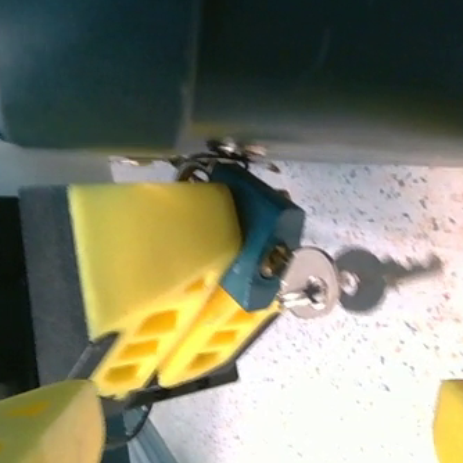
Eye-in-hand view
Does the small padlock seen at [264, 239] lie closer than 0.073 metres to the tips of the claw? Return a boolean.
true

